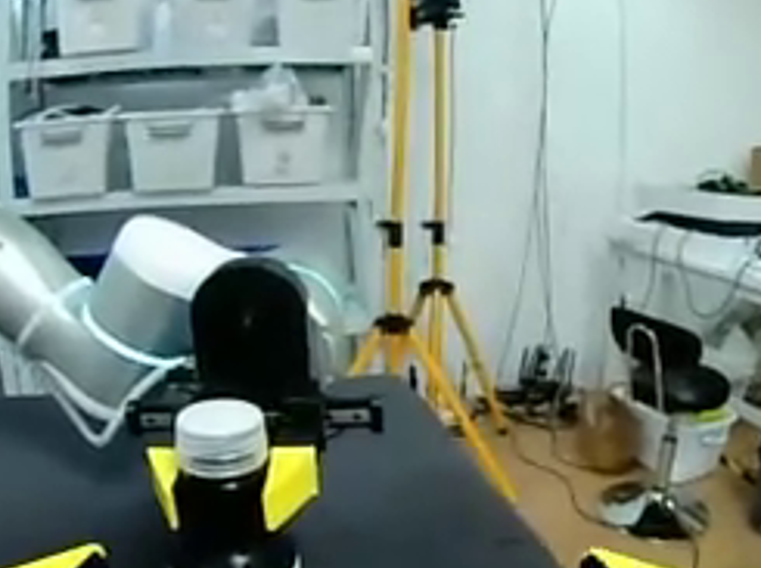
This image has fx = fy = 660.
1. What distance is the cap from the camera at (cm)?
26.8 cm
2. How far should the jaws open to grab the cap (cm)?
3.8 cm
